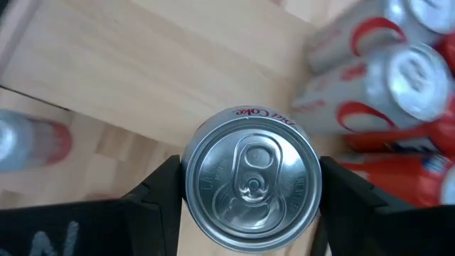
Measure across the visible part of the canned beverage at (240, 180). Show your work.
Real size ≈ 5.3 cm
Edges: (186, 186), (320, 172)
Size in pixels = √((320 - 186)² + (186 - 172)²) = 135 px
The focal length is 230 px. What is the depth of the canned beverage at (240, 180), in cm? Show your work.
Depth = focal length · real size / size in pixels = 230 · 5.3 / 135 = 9.0 cm
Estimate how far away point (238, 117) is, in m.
0.092
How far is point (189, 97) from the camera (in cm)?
23.6
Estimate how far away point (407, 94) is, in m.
0.155
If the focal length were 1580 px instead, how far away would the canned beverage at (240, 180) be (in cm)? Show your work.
Depth = focal length · real size / size in pixels = 1580 · 5.3 / 135 = 62.0 cm
